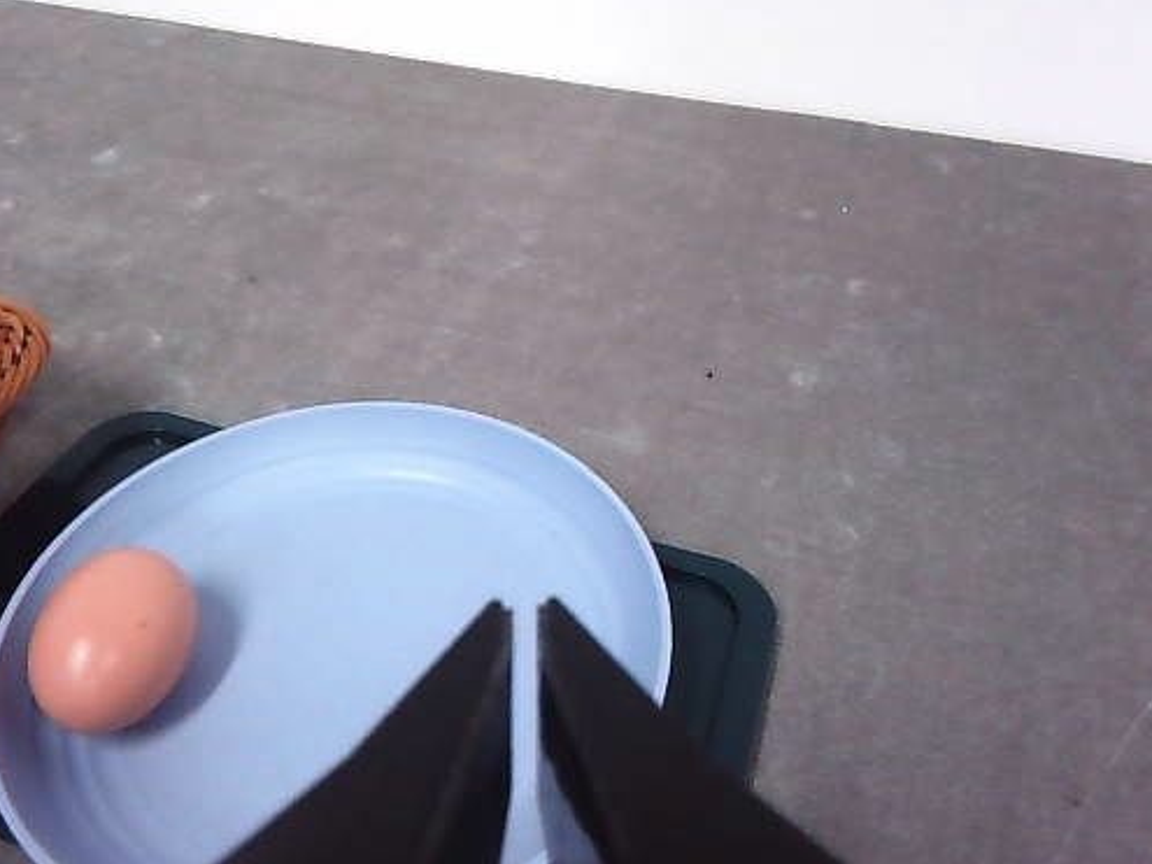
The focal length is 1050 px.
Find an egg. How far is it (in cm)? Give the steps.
Location: (112, 639)
Opposite edges: (57, 724), (166, 559)
Apparent size = sqrt((166 - 57)**2 + (724 - 559)**2) = 198 px
Real size ~ 5.4 cm
Depth = focal length * real size / apparent size = 1050 * 5.4 / 198 = 28.6 cm
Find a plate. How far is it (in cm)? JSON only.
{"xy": [434, 525], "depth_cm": 37.3}
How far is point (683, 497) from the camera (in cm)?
40.3
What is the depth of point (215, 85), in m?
0.696
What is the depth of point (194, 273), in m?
0.518
